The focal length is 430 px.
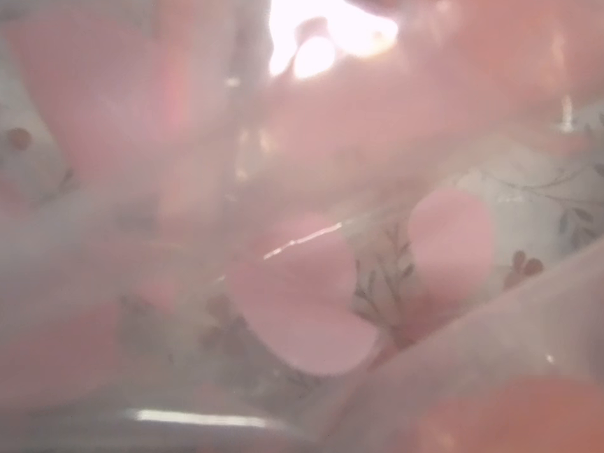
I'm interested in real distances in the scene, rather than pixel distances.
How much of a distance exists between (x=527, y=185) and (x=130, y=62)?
0.391ft

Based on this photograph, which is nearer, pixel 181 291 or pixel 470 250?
pixel 181 291

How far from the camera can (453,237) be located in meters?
0.125

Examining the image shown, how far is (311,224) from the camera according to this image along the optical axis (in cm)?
10.6

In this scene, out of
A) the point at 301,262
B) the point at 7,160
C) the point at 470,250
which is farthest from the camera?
the point at 470,250

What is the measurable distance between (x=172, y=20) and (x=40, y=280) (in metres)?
0.062

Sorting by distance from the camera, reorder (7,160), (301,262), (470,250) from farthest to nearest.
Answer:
(470,250)
(301,262)
(7,160)

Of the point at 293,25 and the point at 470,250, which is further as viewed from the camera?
the point at 470,250

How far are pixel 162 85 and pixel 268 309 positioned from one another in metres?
0.054

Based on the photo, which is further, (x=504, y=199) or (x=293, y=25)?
(x=504, y=199)

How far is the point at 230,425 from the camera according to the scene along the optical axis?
93 mm

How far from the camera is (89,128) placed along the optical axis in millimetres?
89

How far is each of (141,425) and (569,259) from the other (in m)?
0.134

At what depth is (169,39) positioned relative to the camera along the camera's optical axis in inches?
3.84

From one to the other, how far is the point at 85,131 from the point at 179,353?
0.049 metres

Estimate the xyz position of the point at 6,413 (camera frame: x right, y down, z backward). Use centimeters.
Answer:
(-5.7, 3.4, -7.8)

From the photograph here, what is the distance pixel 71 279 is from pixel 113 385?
0.022 meters

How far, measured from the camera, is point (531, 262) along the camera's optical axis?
13.8 cm

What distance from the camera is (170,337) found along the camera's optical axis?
0.090 m

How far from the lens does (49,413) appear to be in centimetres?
8.1

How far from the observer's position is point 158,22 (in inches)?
3.82

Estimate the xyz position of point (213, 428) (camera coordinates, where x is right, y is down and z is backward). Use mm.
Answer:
(-20, 41, -92)

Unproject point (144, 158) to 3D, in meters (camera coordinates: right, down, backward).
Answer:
(-0.035, -0.014, -0.092)
